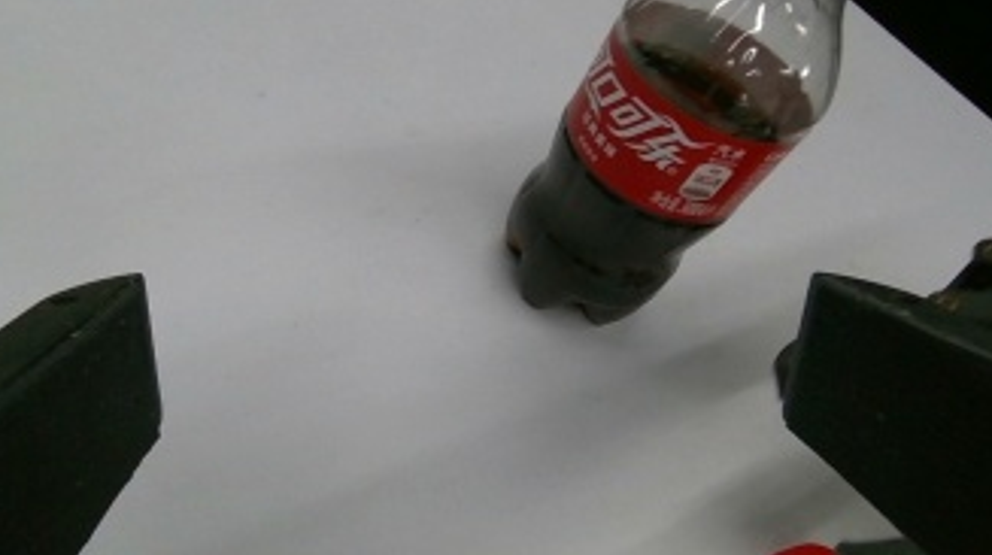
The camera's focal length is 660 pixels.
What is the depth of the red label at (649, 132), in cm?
19.0
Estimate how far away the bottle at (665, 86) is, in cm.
17.9
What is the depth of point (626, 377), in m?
0.240
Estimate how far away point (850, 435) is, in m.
0.085
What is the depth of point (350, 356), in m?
0.215
